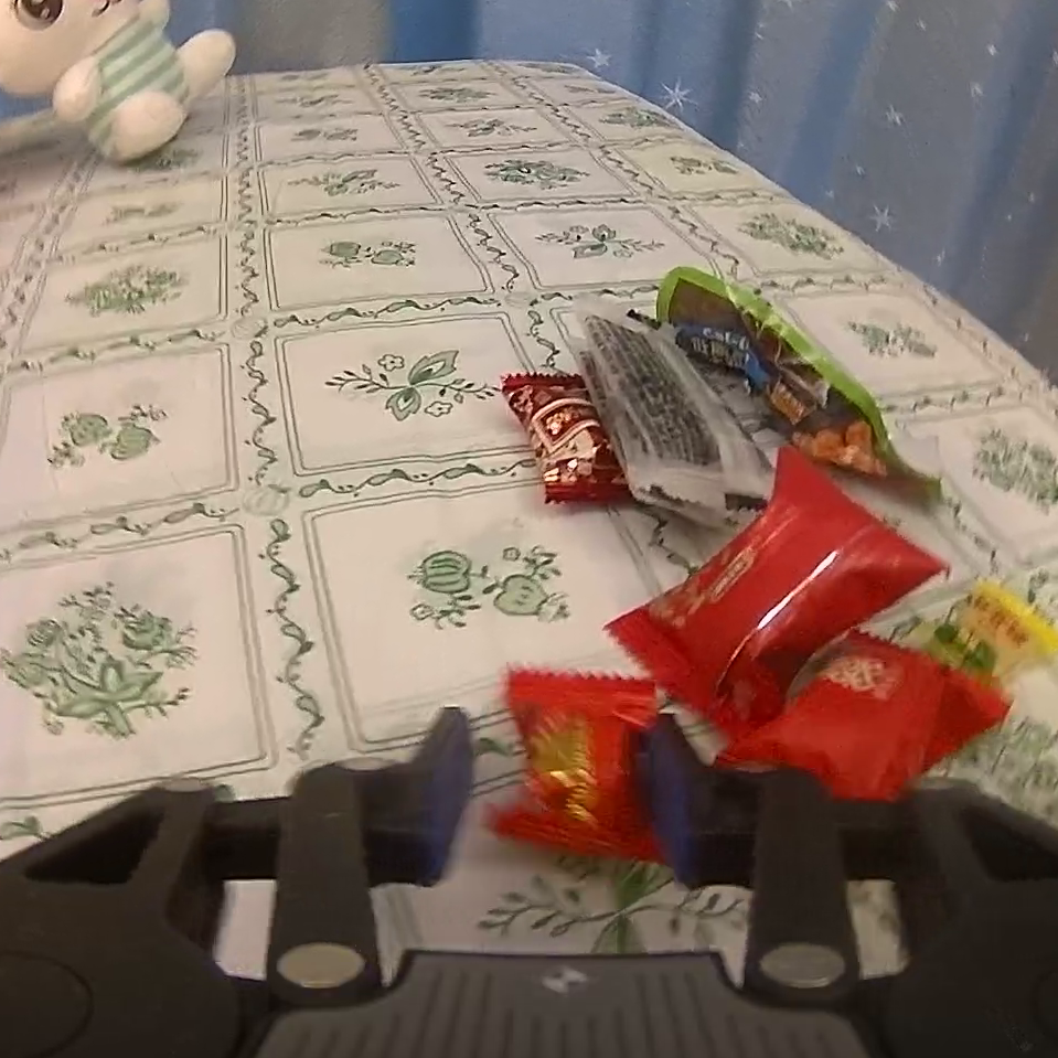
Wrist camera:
Query: So how far away from us is the plush rabbit in this picture? Report lengths in inches.
Result: That's 13.1 in.
Query: width of the small dark red packet? Report lengths in inches.
Result: I'd say 0.8 in.
Query: what depth is the green-rimmed bag at
Report lengths in inches.
Result: Approximately 10.0 in.
Query: In this picture, how far from the camera is the grey-printed sachet? Report lengths in inches.
Result: About 8.7 in.
Query: How far does the small dark red packet lie from the point of view of this shot? Report lengths in inches.
Result: About 9.0 in.
